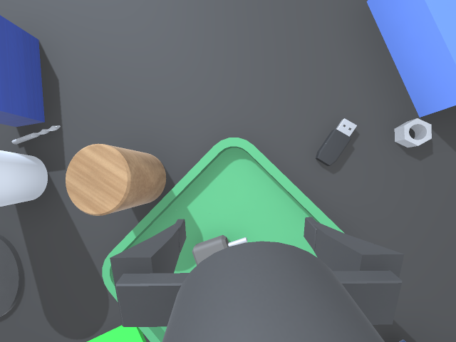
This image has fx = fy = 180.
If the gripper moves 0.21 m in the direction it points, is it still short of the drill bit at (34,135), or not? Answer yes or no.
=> No.
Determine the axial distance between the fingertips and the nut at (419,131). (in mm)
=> Something like 40 mm.
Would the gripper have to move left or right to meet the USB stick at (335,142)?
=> Hmm, right.
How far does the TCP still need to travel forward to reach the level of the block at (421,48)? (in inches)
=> Roughly 1.5 in ahead of the tips.
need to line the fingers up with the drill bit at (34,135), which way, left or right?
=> Looks like left.
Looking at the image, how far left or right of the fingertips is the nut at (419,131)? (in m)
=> Close to 0.146 m right.
